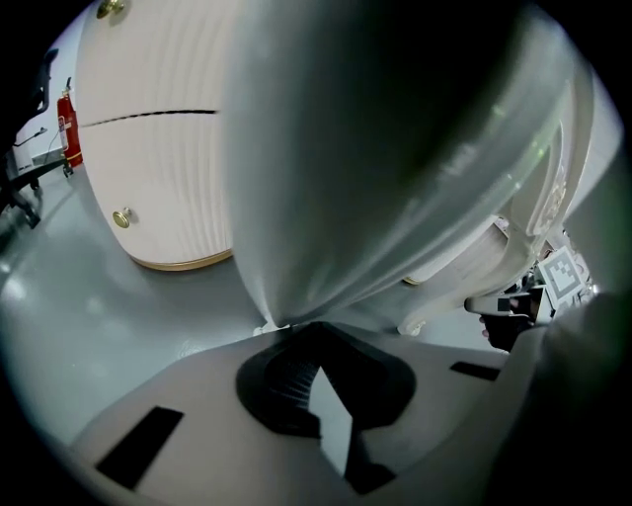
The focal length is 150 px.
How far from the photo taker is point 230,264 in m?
0.289

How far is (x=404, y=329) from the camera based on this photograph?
0.330m

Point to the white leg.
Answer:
(454, 294)

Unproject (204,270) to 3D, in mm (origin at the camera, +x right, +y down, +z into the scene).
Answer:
(-230, 38, 261)

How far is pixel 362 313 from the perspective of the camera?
337 mm

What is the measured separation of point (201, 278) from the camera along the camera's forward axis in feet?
0.818

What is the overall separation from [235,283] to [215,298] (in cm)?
4.8

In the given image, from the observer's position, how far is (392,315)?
35.8 cm

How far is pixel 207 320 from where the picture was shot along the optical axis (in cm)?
21.0

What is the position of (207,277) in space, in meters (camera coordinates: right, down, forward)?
(-0.218, 0.051, 0.255)

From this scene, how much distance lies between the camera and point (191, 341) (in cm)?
17.6

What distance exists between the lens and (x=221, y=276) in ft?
0.877
